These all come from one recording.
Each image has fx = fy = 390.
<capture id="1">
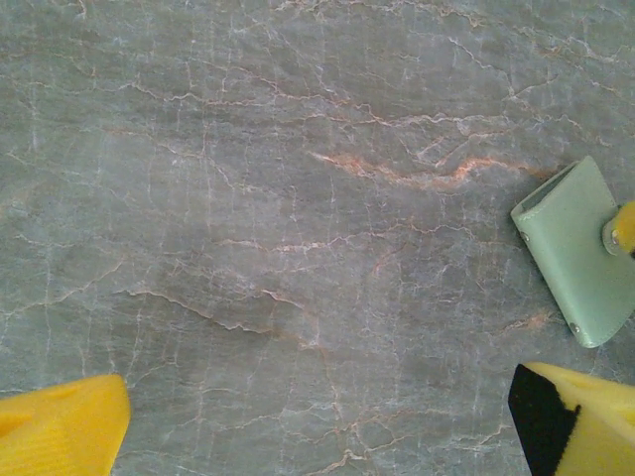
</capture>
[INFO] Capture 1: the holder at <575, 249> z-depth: 0.25 metres
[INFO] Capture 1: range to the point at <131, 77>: 0.19 metres
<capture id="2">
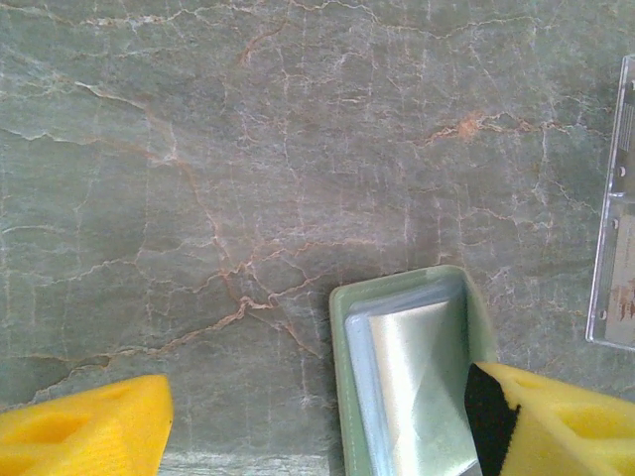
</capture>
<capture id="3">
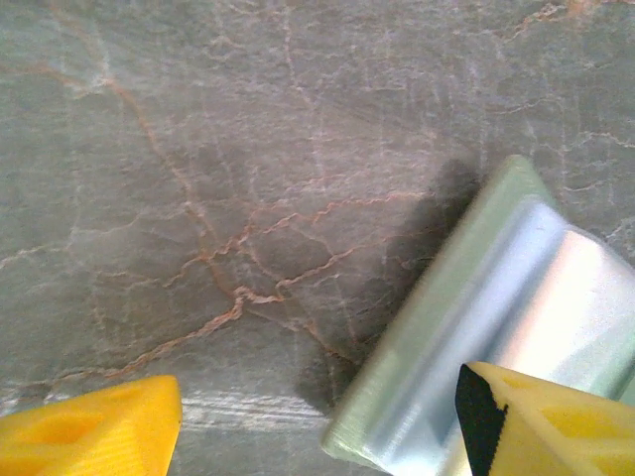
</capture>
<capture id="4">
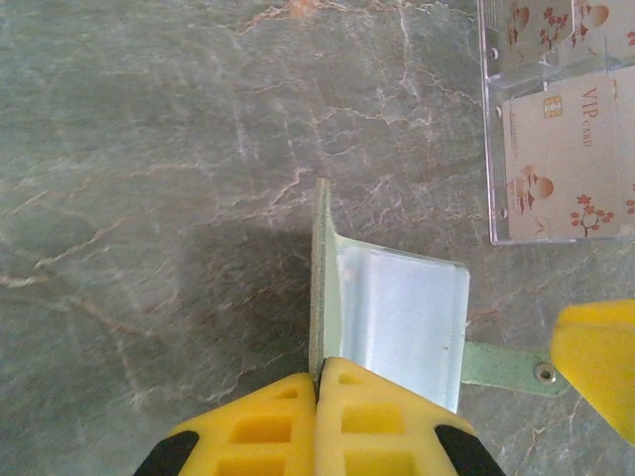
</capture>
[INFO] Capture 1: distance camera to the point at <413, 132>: 0.23 metres
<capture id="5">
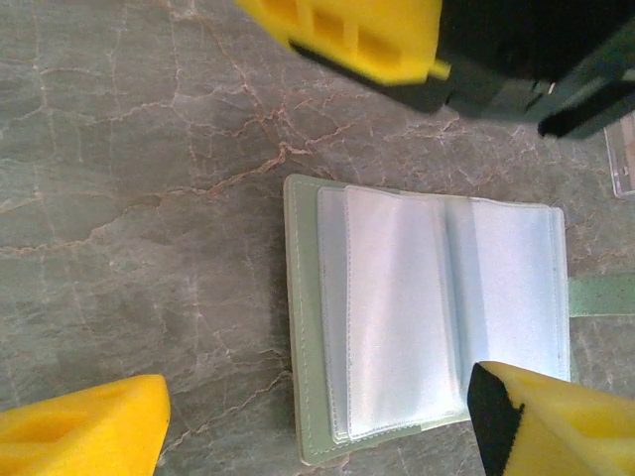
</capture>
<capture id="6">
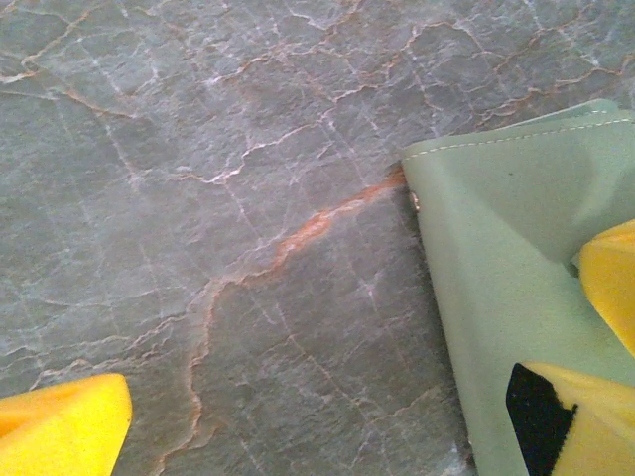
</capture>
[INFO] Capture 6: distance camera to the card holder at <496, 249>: 0.11 metres
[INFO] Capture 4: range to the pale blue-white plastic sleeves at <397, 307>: 0.17 metres
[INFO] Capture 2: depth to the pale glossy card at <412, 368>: 0.19 metres
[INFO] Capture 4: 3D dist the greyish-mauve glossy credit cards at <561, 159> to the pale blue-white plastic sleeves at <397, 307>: 0.13 metres
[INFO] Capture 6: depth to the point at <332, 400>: 0.12 metres
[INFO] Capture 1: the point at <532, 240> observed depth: 0.24 metres
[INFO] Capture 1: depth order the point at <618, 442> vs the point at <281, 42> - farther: the point at <281, 42>
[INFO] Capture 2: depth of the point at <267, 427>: 0.17 metres
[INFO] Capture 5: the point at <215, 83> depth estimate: 0.16 metres
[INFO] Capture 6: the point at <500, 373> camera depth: 0.11 metres
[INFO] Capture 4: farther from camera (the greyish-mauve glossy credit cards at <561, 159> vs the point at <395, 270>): the greyish-mauve glossy credit cards at <561, 159>
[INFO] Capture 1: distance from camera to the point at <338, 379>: 0.22 metres
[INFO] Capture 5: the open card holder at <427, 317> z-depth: 0.17 metres
